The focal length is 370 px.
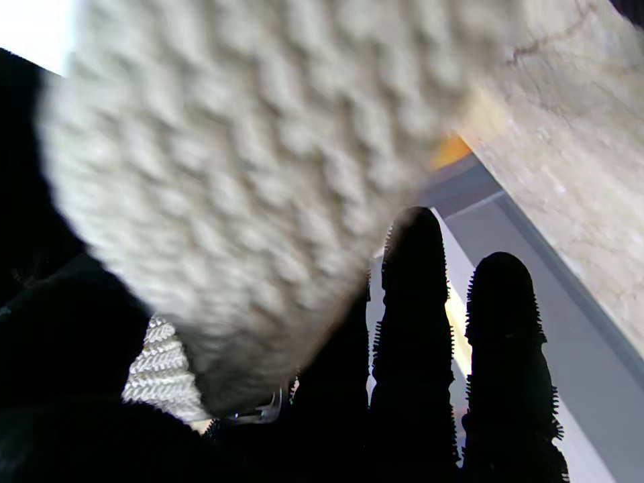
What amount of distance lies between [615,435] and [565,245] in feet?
0.587

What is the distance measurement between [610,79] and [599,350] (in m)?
0.276

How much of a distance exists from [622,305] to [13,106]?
0.444m

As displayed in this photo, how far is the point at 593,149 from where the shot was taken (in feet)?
0.800

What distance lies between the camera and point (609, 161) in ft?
0.768

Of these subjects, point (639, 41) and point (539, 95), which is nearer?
point (639, 41)

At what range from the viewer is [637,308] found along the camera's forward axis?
29.9 cm

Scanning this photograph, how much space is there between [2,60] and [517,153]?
0.387 metres

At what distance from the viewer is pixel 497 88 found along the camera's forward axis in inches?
12.92

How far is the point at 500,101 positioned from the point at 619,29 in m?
0.168

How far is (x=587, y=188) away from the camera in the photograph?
27.7cm

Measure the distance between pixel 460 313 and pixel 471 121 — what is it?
0.225 metres

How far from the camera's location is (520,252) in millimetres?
422

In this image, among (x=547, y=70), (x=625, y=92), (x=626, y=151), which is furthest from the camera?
(x=547, y=70)

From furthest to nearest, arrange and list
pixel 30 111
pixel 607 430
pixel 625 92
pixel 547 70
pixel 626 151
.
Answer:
pixel 607 430 > pixel 547 70 > pixel 626 151 > pixel 625 92 > pixel 30 111

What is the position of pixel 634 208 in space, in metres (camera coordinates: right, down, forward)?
(0.201, -0.021, 0.234)

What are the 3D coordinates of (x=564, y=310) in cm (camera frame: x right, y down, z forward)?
(25.4, 7.2, 37.9)

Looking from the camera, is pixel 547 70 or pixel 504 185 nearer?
pixel 547 70

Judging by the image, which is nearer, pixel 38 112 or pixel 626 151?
pixel 38 112

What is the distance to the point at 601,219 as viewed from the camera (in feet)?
0.923

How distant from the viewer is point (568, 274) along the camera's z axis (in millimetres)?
392

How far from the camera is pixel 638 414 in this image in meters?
0.322

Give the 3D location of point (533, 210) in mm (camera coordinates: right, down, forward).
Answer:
(234, -34, 404)
